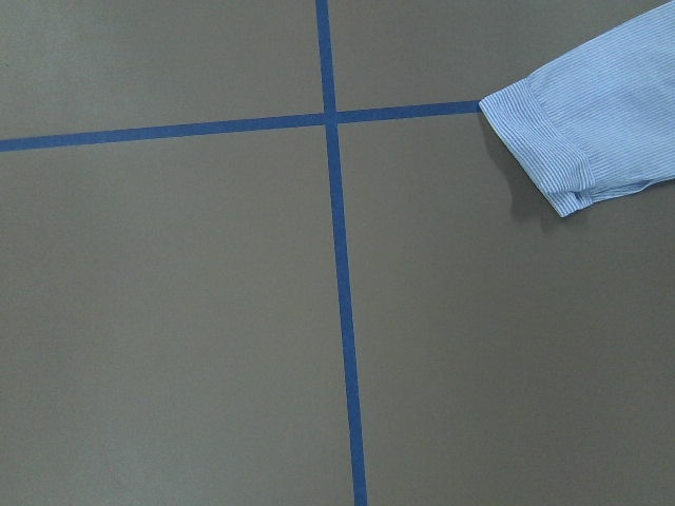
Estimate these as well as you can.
Input: Roughly how far is the spot at column 343, row 289 from the spot at column 533, row 89 in the actual scene in centimeters? Round it. Spell it out.
Output: Twenty-two centimetres
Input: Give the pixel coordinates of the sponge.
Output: Not visible
Input: How far away does the cuff sit from the point where this was shot in centimeters? Round it. Spell it out.
Output: Thirty-nine centimetres
